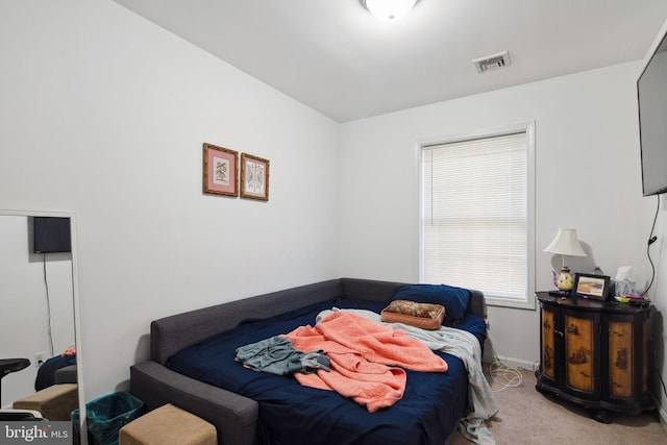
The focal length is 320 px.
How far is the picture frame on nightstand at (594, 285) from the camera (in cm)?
252.7
